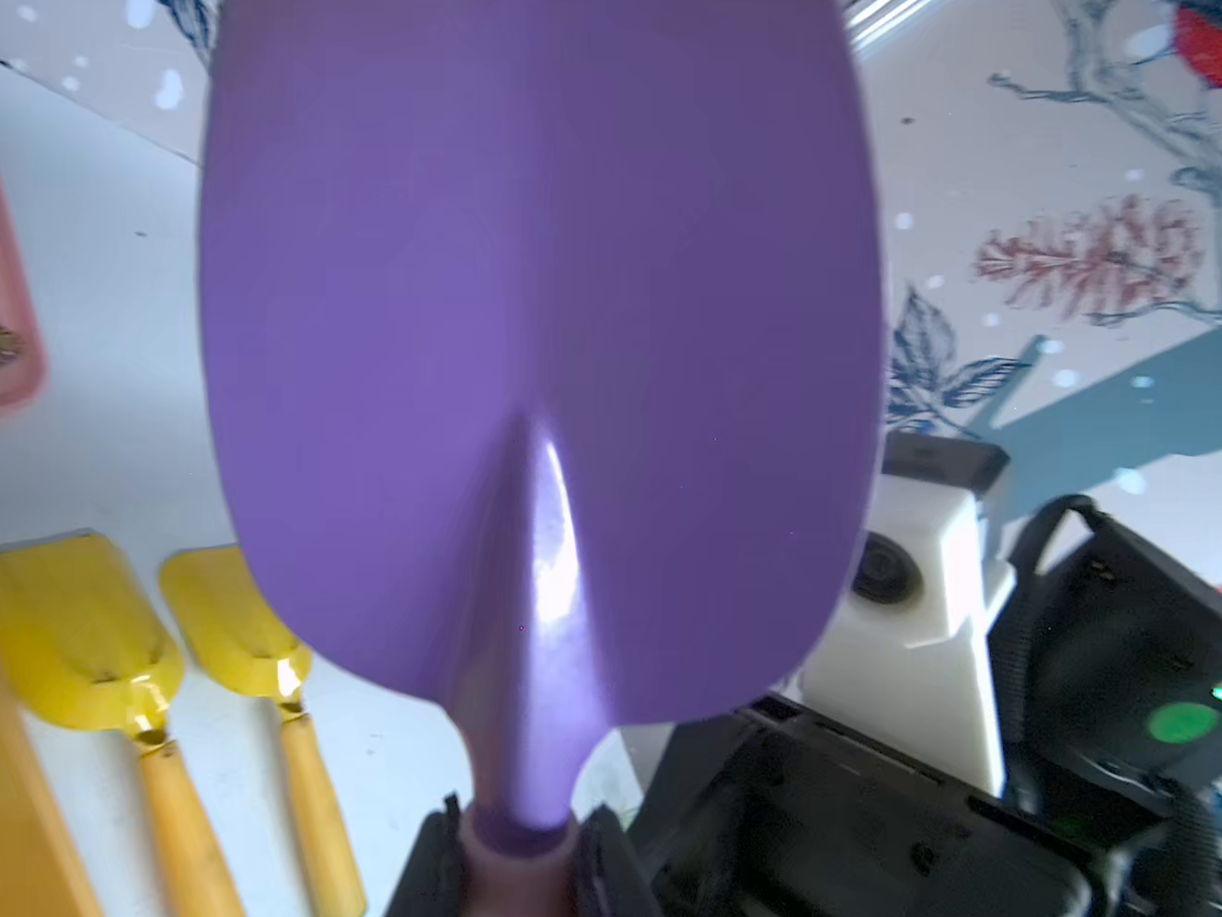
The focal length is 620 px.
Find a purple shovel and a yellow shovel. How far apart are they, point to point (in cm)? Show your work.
Purple shovel: at (541, 255), depth: about 5.3 cm
Yellow shovel: at (93, 658), depth: about 25.8 cm
Difference across the image: about 20.0 cm
Depth difference = 25.8 - 5.3 = 20.5 cm
Straight-line distance = sqrt(difference across the image^2 + depth difference^2) = sqrt(20.0^2 + 20.5^2) = 28.6 cm
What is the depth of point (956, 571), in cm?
12.4
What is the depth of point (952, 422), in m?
0.637
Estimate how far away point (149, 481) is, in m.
0.342
